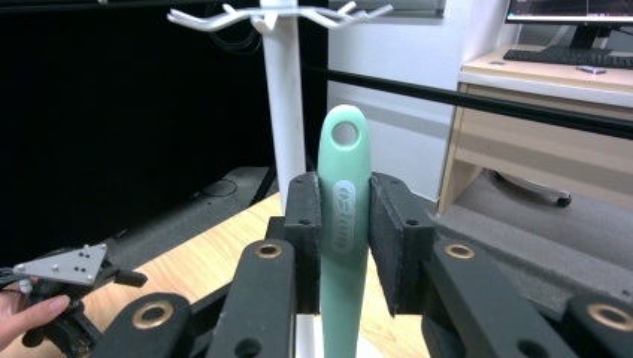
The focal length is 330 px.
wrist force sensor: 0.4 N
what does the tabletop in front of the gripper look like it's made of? It looks like light wood or a wood-grain laminate.
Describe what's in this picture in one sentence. A black two-jaw gripper holds a mint-green handle upright over a wood-look table, with a white rack post behind it, a hand and another gripper device at the left, and a desk with a monitor and keyboard in the background.
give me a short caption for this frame Gripper holding a mint-green handle
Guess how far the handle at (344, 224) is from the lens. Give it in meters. 0.1 metres.
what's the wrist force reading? 0.4 N
